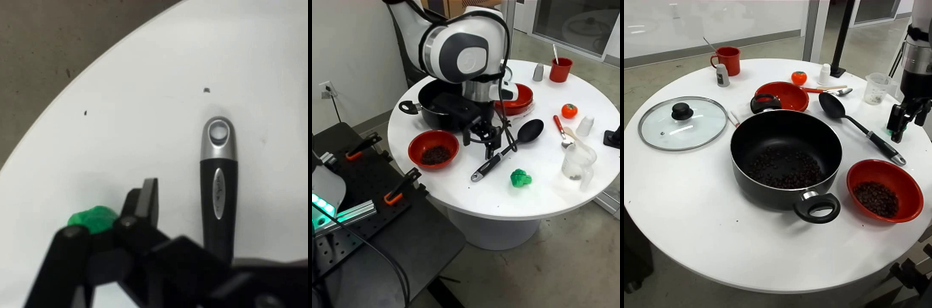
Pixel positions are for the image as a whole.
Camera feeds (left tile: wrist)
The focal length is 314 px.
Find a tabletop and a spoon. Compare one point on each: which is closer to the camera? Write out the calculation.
Tabletop: pixel (141, 107), depth ≈ 25.6 cm
Spoon: pixel (217, 192), depth ≈ 23.1 cm
Comparison: 23.1 < 25.6
Closer to the camera: spoon
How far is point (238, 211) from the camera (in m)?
0.259
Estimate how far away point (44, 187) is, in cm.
27.9
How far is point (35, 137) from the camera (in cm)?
27.3
